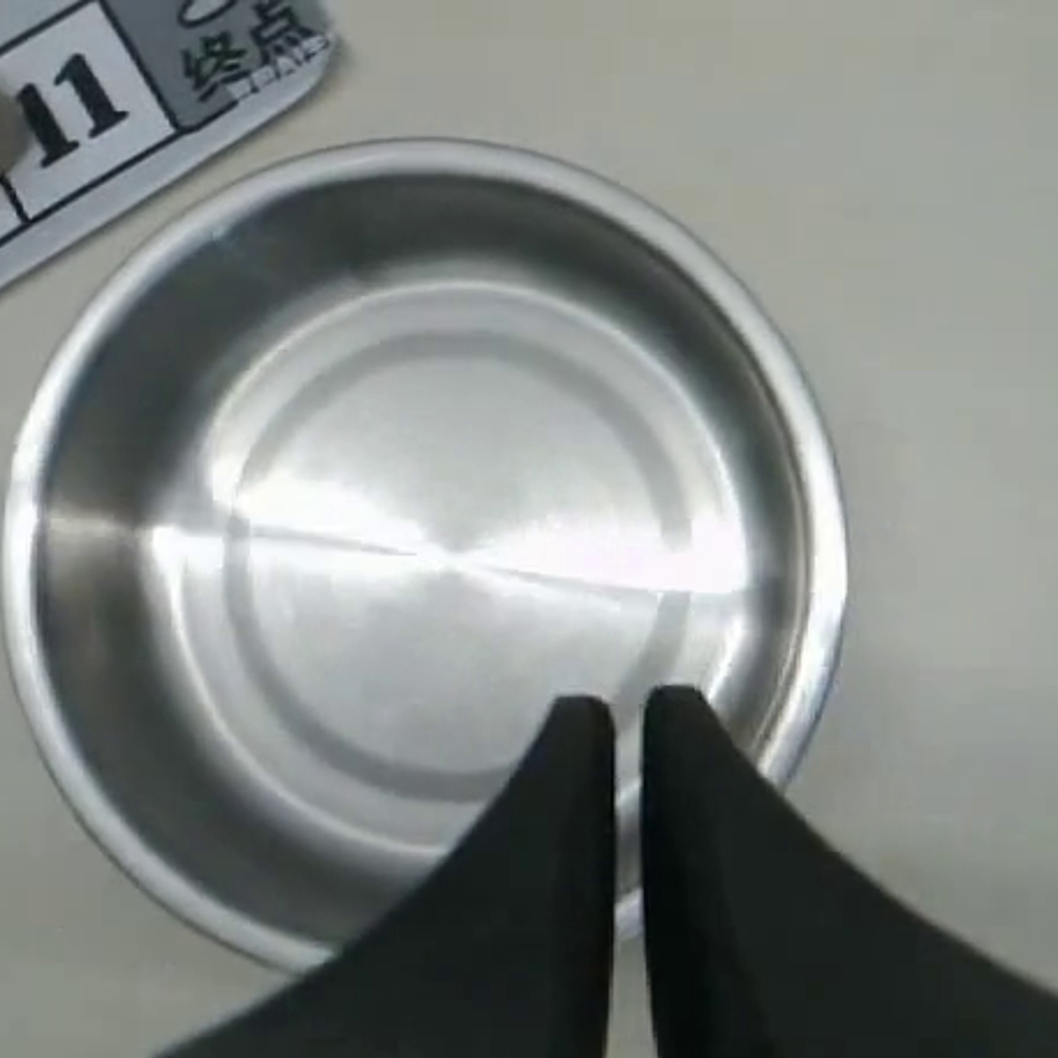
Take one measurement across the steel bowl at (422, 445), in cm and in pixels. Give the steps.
True size ≈ 17.9 cm
Edges: (4, 591), (840, 501)
Apparent size = √((840 − 4)² + (591 − 501)²) = 841 px
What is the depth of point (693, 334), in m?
0.26
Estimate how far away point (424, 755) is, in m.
0.28
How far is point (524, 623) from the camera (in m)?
0.28
